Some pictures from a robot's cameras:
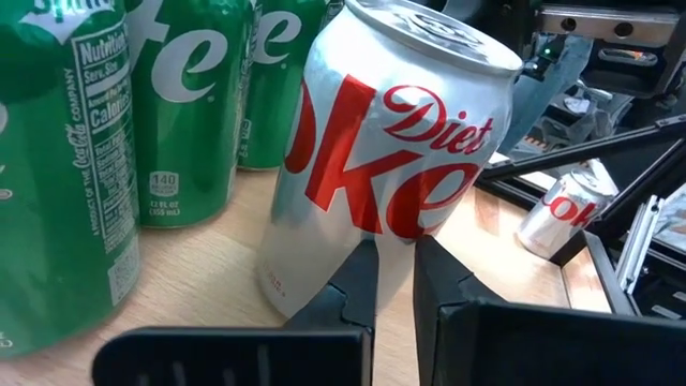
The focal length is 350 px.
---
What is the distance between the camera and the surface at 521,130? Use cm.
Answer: 171.7 cm.
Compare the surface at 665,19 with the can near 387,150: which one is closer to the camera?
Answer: The can near 387,150.
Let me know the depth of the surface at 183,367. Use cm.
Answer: 3.6 cm.
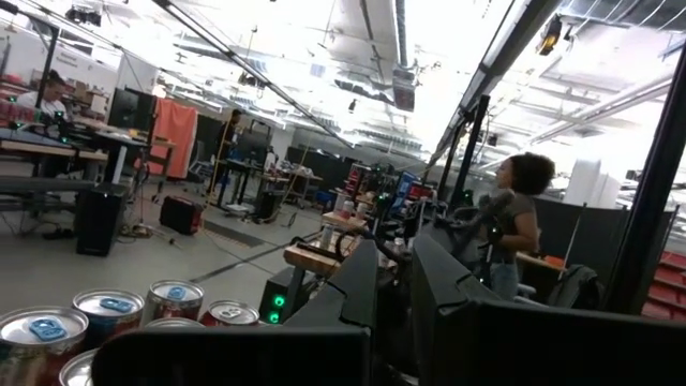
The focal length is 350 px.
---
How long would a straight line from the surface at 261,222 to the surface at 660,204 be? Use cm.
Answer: 563.2 cm.
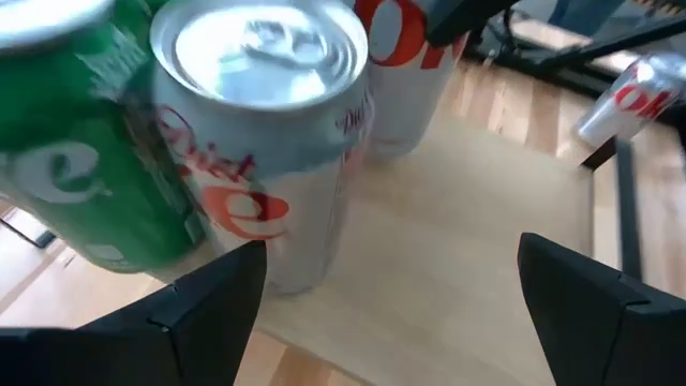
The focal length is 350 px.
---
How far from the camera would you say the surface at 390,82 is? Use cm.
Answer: 15.9 cm.
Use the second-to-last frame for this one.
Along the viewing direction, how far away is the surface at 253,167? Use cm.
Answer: 577.3 cm.
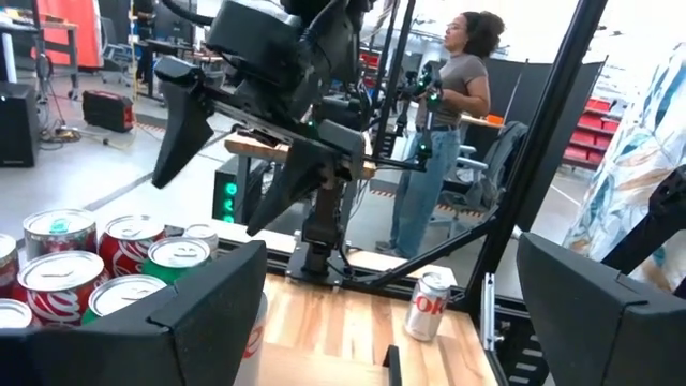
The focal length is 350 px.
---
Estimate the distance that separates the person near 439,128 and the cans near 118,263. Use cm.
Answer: 181.3 cm.
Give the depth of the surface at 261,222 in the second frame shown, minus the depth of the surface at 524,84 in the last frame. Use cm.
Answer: 221.4 cm.
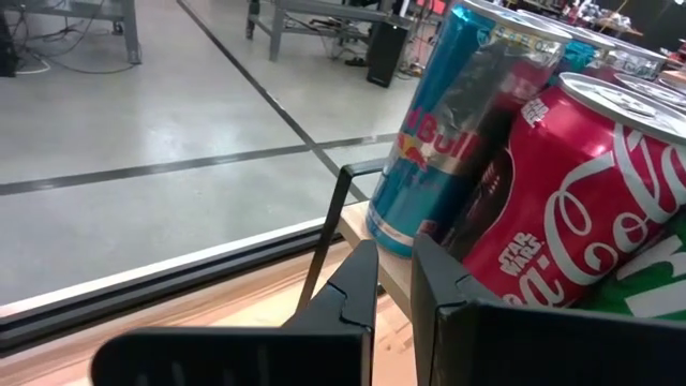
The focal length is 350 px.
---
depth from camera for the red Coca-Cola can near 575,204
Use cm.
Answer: 11.9 cm.
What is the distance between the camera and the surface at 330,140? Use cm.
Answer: 232.8 cm.
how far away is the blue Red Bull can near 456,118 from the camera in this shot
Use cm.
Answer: 15.4 cm.
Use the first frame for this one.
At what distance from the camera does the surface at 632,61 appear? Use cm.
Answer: 15.4 cm.
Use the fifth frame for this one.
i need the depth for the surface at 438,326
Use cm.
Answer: 7.6 cm.
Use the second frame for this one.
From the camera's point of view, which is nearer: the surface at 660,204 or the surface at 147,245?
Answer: The surface at 660,204.
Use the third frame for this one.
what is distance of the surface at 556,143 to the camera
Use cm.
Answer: 47.8 cm.
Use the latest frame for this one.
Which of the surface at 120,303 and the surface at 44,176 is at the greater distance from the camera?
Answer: The surface at 44,176.
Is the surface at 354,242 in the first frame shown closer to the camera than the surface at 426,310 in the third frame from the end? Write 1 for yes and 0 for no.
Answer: 1
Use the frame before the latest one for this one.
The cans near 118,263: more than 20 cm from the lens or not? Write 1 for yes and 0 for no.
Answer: 1
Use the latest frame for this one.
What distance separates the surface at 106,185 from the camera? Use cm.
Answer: 149.1 cm.
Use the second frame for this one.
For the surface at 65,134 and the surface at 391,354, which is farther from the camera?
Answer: The surface at 65,134.
